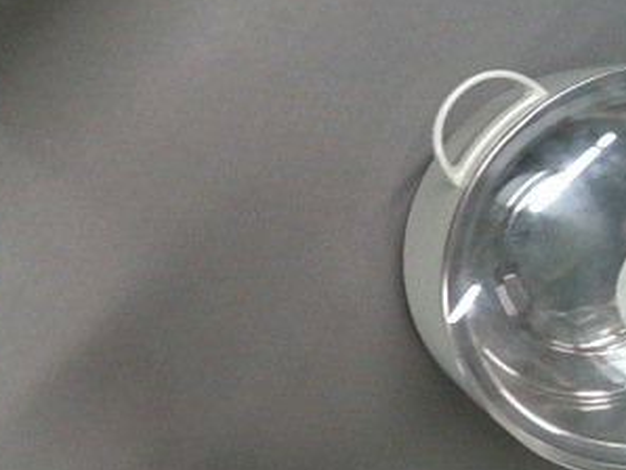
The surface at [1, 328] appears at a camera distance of 23in.
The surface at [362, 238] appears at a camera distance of 24in.
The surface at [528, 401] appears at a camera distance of 20in.
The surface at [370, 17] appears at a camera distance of 23in.
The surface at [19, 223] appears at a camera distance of 23in.
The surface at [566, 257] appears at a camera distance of 23in.
